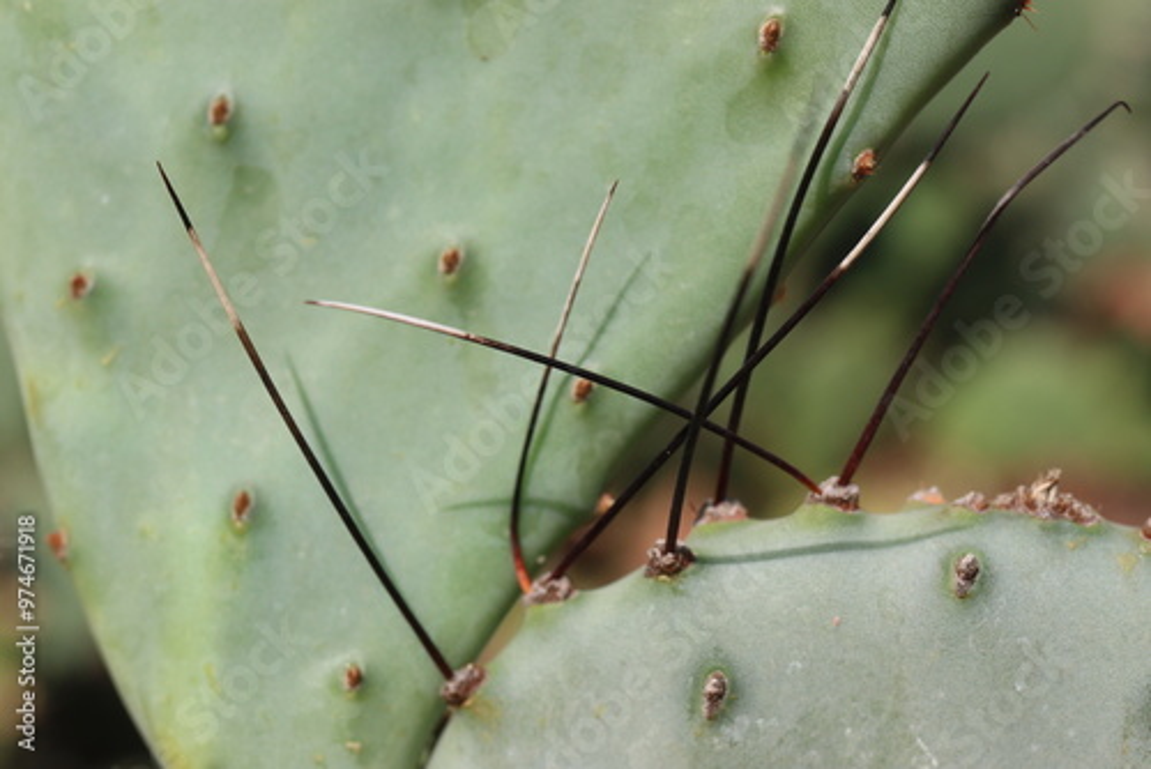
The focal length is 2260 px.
From the thin needle at column 309, row 450 to the surface at column 330, row 606 it is 0.02 m.
The estimated depth of the thin needle at column 309, row 450 from the camera is 0.27 m.
From the viewpoint of this photo, the surface at column 328, row 17 is 0.28 m away.
